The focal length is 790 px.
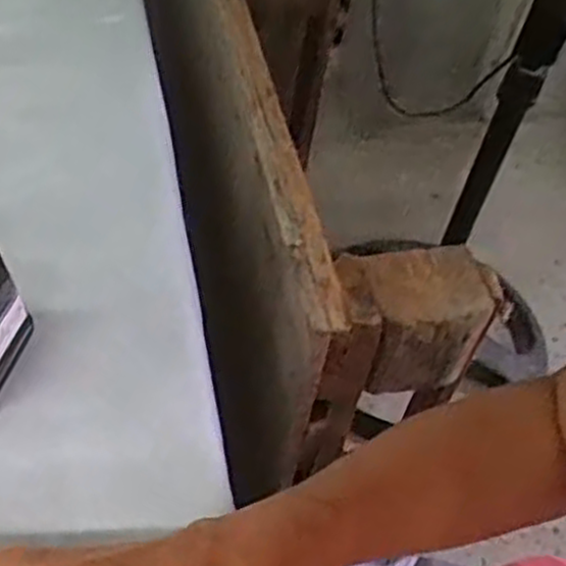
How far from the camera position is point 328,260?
0.641 meters

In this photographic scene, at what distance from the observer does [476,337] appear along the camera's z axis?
0.645 m

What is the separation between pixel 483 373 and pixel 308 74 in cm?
81.6

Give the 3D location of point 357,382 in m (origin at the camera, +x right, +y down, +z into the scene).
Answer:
(0.059, 0.084, 0.661)

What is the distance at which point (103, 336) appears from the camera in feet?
1.712

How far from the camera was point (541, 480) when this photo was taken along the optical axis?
38.3 centimetres

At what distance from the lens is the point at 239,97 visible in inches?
32.09

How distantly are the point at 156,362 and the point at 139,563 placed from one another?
0.279m

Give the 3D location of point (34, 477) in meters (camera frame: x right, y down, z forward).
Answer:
(-0.147, 0.115, 0.441)

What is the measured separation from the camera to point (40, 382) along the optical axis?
0.488 m

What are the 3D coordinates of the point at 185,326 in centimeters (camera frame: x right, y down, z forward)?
(-6.9, 3.1, 54.8)

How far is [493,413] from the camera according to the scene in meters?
0.387

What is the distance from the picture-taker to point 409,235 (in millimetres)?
1897

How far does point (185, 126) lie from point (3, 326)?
570 millimetres

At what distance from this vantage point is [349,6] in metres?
2.326

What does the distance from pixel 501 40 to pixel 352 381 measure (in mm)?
1532
